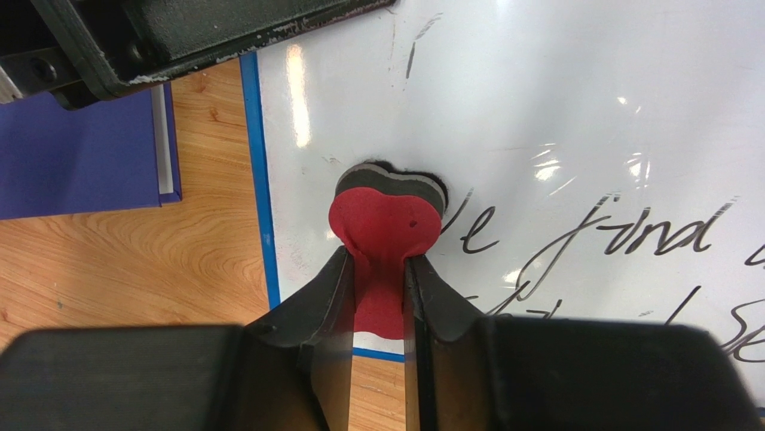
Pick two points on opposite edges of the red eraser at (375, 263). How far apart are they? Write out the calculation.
Physical span ≈ 5.7 cm
Endpoints: (361, 331), (395, 173)
Span in pixels = sqrt((395 - 361)^2 + (331 - 173)^2) = 162 px
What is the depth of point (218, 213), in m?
0.246
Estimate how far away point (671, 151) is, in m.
0.116
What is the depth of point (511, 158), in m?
0.129
